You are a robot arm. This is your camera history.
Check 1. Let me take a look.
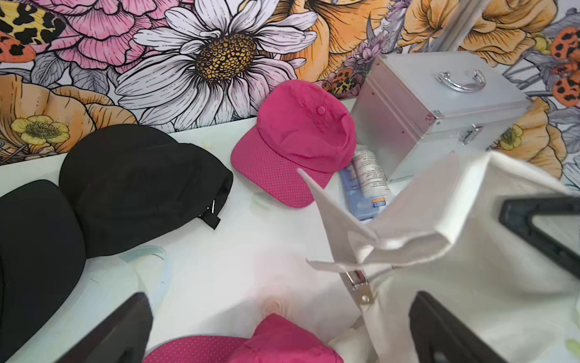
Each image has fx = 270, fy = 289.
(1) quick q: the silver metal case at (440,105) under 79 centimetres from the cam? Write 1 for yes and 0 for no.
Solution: 1
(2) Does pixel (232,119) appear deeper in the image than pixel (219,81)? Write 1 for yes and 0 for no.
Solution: 1
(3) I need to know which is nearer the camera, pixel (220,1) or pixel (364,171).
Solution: pixel (220,1)
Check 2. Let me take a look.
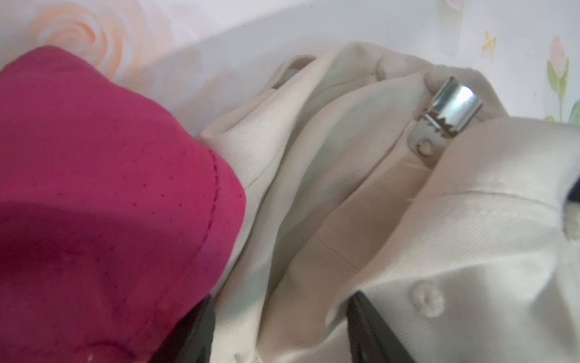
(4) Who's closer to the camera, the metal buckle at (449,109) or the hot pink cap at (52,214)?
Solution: the hot pink cap
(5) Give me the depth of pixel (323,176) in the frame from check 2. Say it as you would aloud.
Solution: twelve centimetres
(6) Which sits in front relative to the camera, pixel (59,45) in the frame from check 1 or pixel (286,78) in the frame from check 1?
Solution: pixel (59,45) in the frame from check 1
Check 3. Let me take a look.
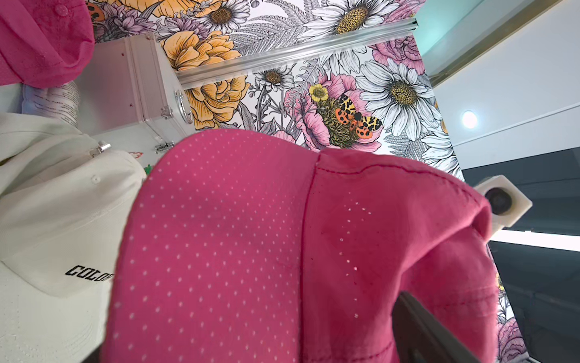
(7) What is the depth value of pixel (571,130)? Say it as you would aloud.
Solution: one hundred fifty-two centimetres
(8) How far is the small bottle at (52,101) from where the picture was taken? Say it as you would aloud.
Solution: thirty-six centimetres
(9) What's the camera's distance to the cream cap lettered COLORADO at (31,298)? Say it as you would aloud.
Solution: twenty-seven centimetres
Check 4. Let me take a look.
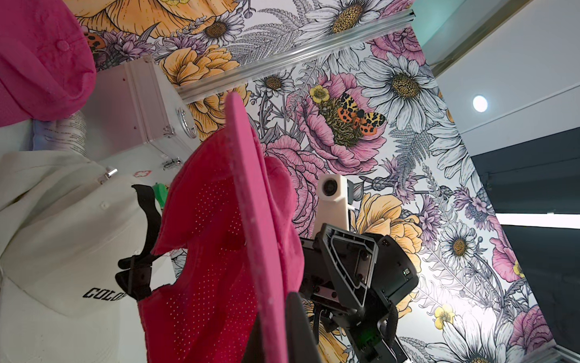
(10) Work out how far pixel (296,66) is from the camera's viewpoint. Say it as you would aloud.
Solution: eighty-six centimetres
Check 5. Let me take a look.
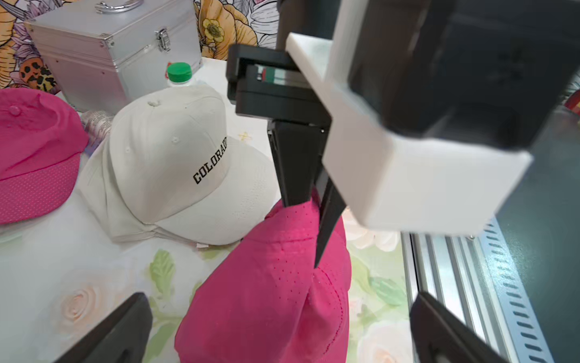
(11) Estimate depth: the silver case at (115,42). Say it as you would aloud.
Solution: forty centimetres
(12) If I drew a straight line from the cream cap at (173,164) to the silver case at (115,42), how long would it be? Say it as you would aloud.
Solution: twenty-three centimetres
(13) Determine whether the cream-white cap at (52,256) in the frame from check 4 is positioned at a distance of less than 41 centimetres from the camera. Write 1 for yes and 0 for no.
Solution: 1
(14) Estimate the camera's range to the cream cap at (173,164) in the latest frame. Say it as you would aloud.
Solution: thirty-three centimetres
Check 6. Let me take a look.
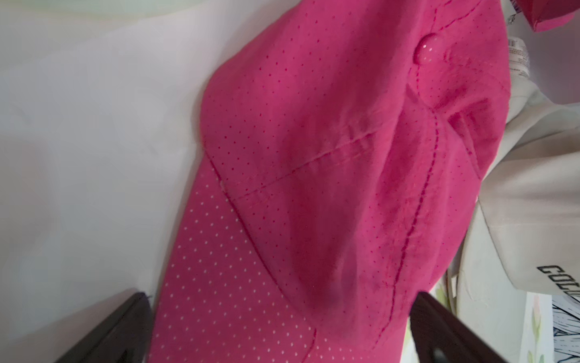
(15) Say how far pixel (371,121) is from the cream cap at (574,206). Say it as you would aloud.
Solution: twenty-two centimetres
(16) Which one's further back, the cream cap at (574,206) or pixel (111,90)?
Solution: the cream cap at (574,206)
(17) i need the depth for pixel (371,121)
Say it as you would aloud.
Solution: ten centimetres
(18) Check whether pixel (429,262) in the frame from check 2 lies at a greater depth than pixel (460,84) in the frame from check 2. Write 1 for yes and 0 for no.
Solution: 0
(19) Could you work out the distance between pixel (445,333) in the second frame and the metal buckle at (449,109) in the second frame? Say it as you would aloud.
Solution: eight centimetres
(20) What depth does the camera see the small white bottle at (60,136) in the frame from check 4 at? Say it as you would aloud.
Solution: thirty-eight centimetres
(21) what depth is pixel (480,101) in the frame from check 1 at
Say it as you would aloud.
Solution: forty-four centimetres
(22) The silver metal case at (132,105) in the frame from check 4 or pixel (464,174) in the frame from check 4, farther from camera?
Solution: pixel (464,174) in the frame from check 4
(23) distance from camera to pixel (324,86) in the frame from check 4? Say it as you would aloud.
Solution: eighty-seven centimetres
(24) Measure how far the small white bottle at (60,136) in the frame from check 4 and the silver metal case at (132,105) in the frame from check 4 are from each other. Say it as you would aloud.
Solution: twelve centimetres
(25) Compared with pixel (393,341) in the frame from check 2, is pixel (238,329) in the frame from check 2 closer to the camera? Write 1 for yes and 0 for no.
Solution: 0
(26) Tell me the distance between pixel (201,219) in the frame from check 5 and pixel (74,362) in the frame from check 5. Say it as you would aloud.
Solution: thirty-two centimetres
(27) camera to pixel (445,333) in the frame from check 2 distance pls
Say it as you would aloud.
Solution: nine centimetres
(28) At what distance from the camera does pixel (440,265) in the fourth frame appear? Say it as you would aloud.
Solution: eighty-four centimetres
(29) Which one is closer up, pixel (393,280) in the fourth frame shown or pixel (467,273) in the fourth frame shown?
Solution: pixel (393,280) in the fourth frame shown
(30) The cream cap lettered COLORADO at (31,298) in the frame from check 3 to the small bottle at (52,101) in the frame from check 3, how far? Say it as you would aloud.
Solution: twenty-four centimetres
